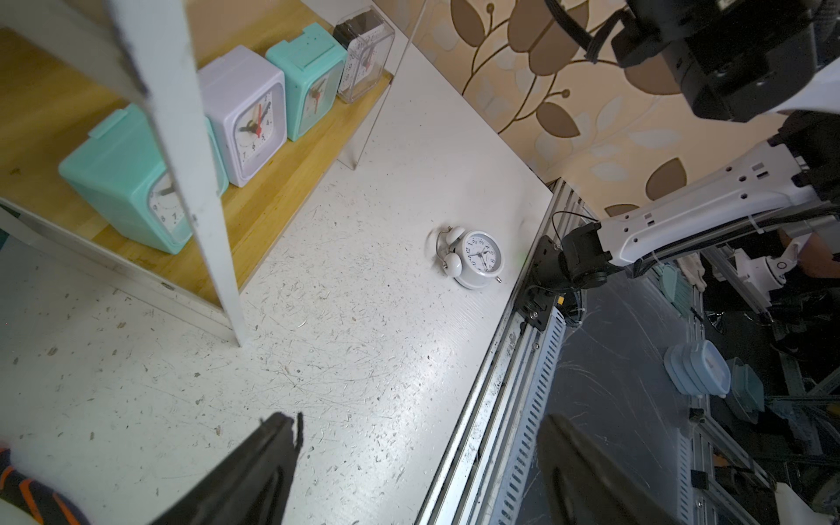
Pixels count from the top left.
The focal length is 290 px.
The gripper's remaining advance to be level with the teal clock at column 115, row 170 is 7.5 cm.
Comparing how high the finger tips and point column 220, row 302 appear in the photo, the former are lower.
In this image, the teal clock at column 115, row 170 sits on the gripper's left.
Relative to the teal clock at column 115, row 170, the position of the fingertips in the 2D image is lower.
